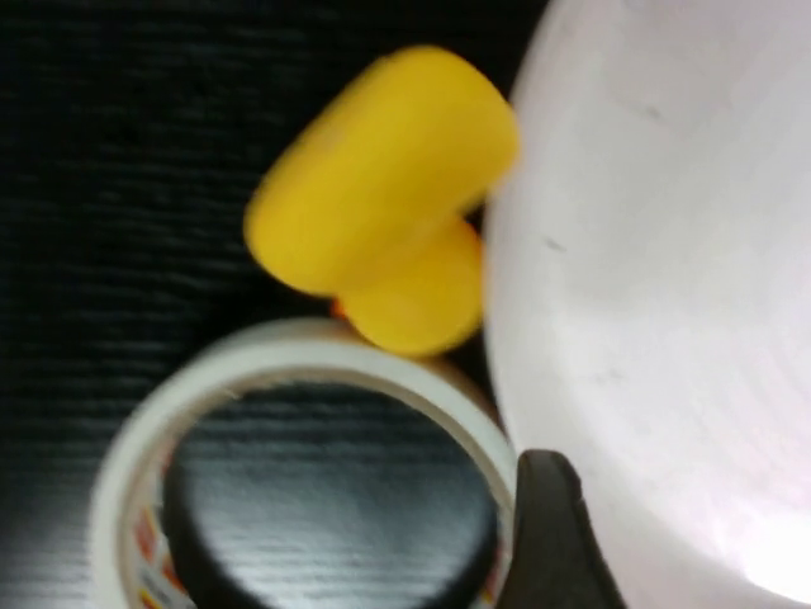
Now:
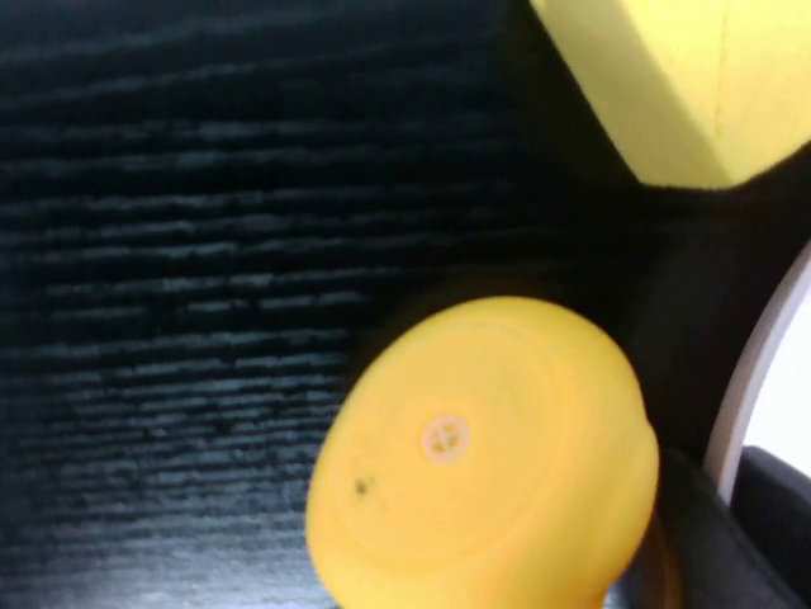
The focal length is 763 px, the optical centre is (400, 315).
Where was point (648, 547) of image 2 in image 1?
on the gripper
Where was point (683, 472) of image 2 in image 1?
on the gripper
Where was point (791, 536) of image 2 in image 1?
on the gripper
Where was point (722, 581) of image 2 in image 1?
on the gripper
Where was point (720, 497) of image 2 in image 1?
on the gripper
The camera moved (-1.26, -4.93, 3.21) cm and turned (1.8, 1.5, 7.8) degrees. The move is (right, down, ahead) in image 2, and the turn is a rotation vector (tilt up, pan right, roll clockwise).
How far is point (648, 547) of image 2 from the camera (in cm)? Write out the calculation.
Same point in image 1: it moves with the camera, so can't triangulate
Depth ≈ 10.1 cm
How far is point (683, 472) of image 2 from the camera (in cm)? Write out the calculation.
Same point in image 1: it moves with the camera, so can't triangulate
Depth ≈ 10.2 cm
